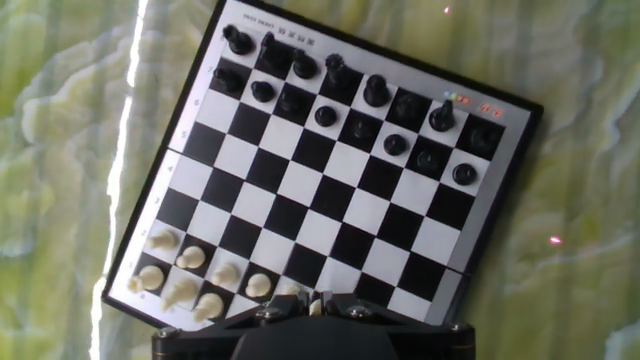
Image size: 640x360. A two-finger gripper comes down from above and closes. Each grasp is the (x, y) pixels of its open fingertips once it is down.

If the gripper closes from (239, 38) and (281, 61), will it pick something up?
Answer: No

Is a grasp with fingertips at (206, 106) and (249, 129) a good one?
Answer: No

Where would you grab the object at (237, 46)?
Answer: [[218, 31], [260, 52]]

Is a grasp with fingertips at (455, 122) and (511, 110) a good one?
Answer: No

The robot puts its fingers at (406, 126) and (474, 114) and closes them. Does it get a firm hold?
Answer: Yes

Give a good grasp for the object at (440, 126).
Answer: [[413, 127], [467, 112]]

